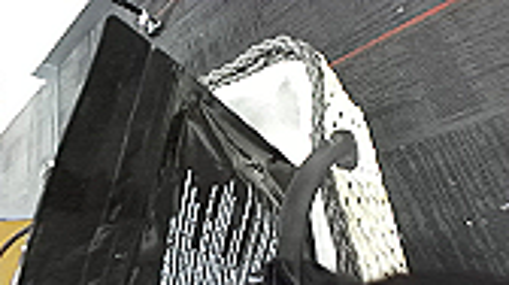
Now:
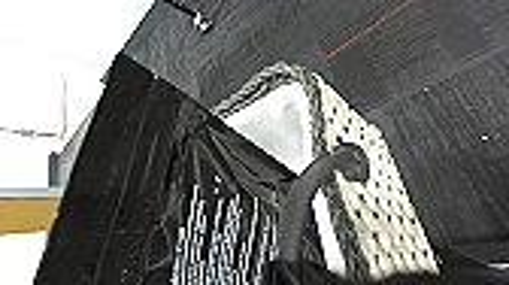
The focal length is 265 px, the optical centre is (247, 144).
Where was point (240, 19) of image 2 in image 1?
[194, 25]
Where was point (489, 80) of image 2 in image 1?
[474, 147]
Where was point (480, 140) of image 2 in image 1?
[459, 222]
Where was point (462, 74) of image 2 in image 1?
[442, 134]
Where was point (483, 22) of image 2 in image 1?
[471, 75]
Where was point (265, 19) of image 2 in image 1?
[221, 30]
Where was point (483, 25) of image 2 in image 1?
[471, 78]
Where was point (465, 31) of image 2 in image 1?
[449, 82]
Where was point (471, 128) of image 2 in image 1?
[449, 205]
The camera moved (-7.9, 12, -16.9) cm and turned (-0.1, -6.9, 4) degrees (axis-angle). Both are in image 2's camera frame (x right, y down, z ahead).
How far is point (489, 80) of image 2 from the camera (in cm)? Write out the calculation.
Match in image 1: (474, 147)
Lens distortion: small
Corrected for the turn = (474, 147) rotated by (0.1, 6.9, -4) degrees = (536, 128)
Shift in y = 128 - 80 = 48 px
Pixels from centre = 128 - 144 = -16 px
Depth = (focal length * move down - pixels from centre * move ahead) / shift = (265 * 12 - (-16) * (-16.9)) / 48 = (3180 - 270.4) / 48 = 2909.6 / 48 = 60.6 cm
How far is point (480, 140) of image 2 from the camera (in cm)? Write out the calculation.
Match in image 1: (459, 222)
Lens distortion: small
Corrected for the turn = (459, 222) rotated by (0.1, 6.9, -4) degrees = (523, 213)
Shift in y = 213 - 140 = 73 px
Pixels from centre = 213 - 144 = 69 px
Depth = (focal length * move down - pixels from centre * move ahead) / shift = (265 * 12 - 69 * (-16.9)) / 73 = (3180 - (-1166.1)) / 73 = 4346.1 / 73 = 59.5 cm
